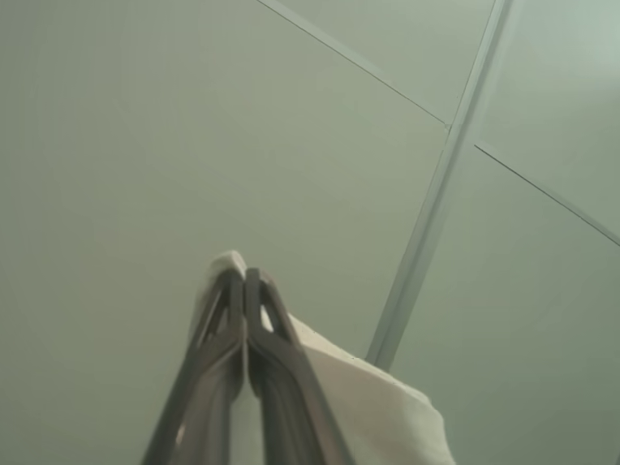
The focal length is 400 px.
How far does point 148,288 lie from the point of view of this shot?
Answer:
49.9 centimetres
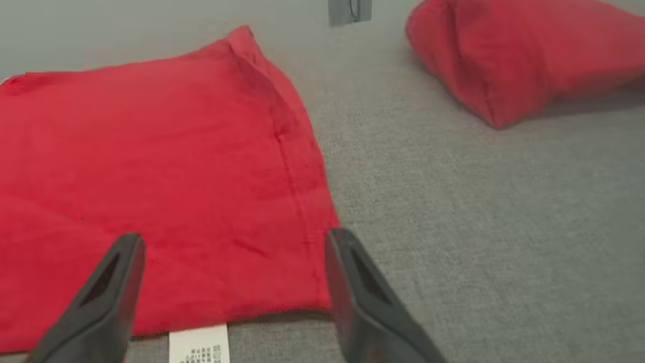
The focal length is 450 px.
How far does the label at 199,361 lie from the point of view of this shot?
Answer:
16.9 centimetres
